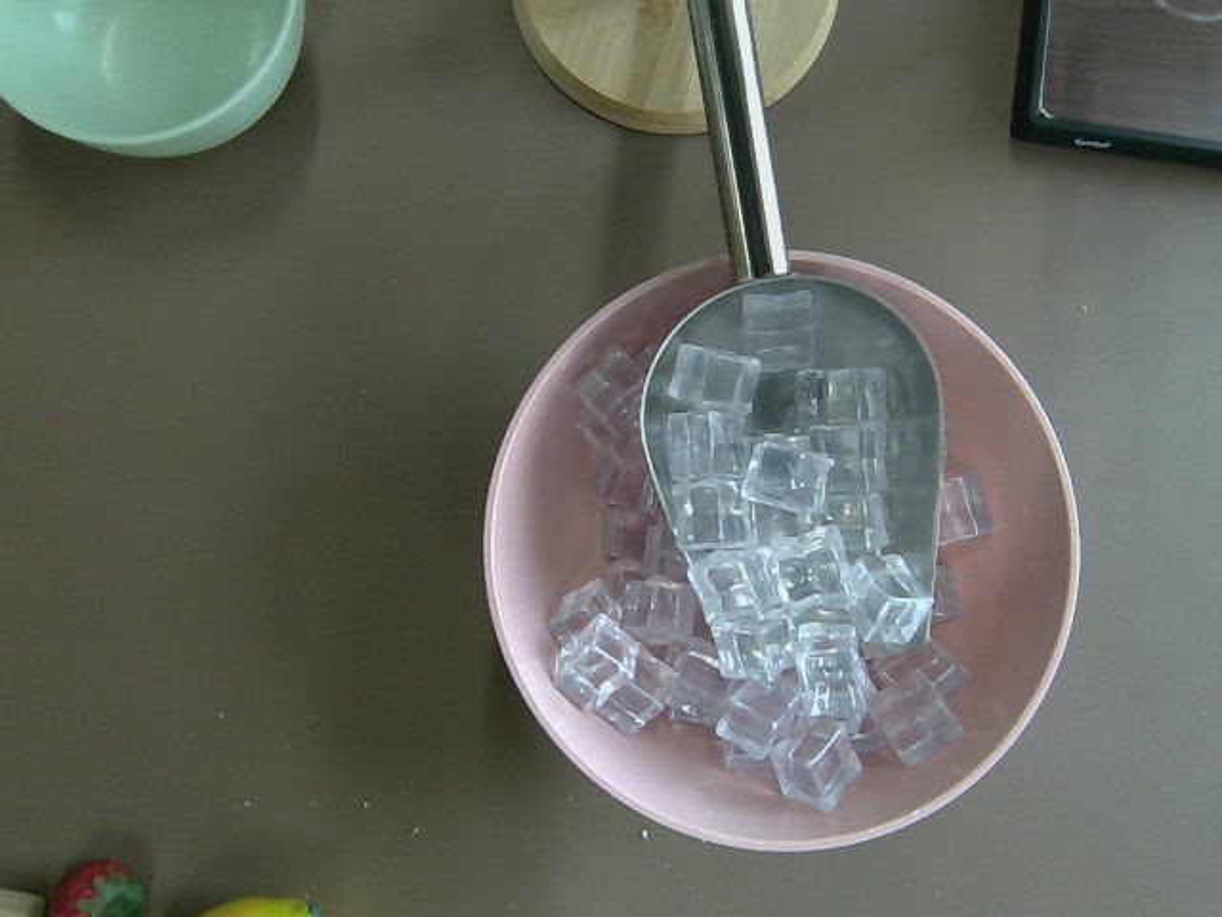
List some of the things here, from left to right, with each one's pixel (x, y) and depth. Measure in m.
- light green bowl: [126, 77], 0.392 m
- clear ice cube: [581, 606], 0.334 m
- round wooden board: [631, 63], 0.395 m
- clear ice cube: [655, 610], 0.330 m
- clear ice cube: [701, 377], 0.305 m
- clear ice cube: [709, 512], 0.305 m
- clear ice cube: [711, 444], 0.307 m
- clear ice cube: [730, 585], 0.304 m
- clear ice cube: [757, 715], 0.309 m
- clear ice cube: [778, 329], 0.301 m
- clear ice cube: [787, 476], 0.304 m
- clear ice cube: [812, 568], 0.301 m
- clear ice cube: [814, 767], 0.303 m
- clear ice cube: [850, 394], 0.303 m
- clear ice cube: [890, 608], 0.298 m
- clear ice cube: [913, 717], 0.312 m
- clear ice cube: [963, 516], 0.340 m
- pink bowl: [1016, 585], 0.321 m

